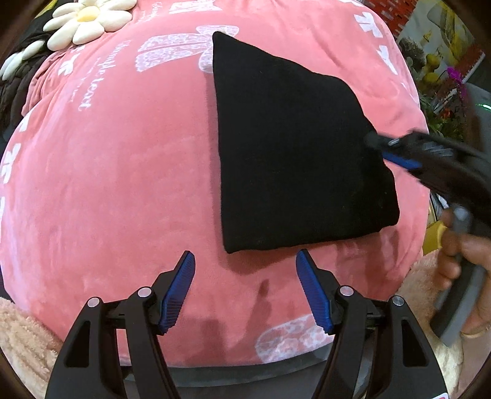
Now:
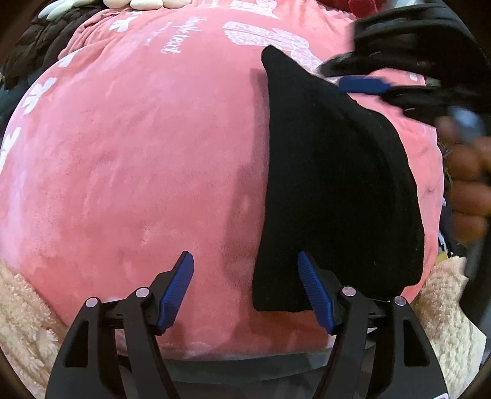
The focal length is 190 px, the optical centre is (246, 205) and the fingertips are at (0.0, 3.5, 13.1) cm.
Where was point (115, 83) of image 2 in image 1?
[50, 158]
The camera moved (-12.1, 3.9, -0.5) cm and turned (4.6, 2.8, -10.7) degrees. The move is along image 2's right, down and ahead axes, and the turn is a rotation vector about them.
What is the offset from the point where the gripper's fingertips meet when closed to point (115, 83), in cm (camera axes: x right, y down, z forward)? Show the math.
Same point in image 1: (50, 158)
Lens distortion: too large to triangulate
Depth ≈ 15.8 cm
Right of the camera ≈ -16.3 cm
Down from the camera ≈ -15.2 cm
Offset = (right, down, depth) − fingertips = (-16.3, -15.2, 15.8) − (0.0, 3.5, 13.1) = (-16.3, -18.7, 2.7) cm
Is that point where the fingertips would close? no
